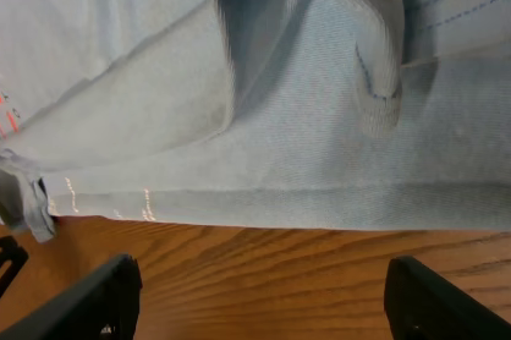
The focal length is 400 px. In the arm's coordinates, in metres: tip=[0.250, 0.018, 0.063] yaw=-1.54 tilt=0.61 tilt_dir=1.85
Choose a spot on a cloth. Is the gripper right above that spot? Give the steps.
Cloth: pixel (89, 32)
Where the gripper would land: (373, 138)
Gap right in the picture ~ -0.173 m
Gap up in the picture ~ 0.006 m
Picture right, in the arm's axes = (cos(yaw), sin(yaw)) = (cos(-1.54), sin(-1.54)) = (0.031, -1.000)
Picture up, in the arm's axes = (-sin(yaw), cos(yaw)) = (1.000, 0.031)
Move = gap right * picture right + gap up * picture up = -0.173 * (0.031, -1.000) + 0.006 * (1.000, 0.031) = (0.001, 0.173) m
Target = tip + move = (0.250, 0.018) + (0.001, 0.173) = (0.251, 0.191) m
Length of the move = sqrt(0.001**2 + 0.173**2) = 0.173 m
Lined up (within 0.02 m)? 0.173 >= 0.02, so no
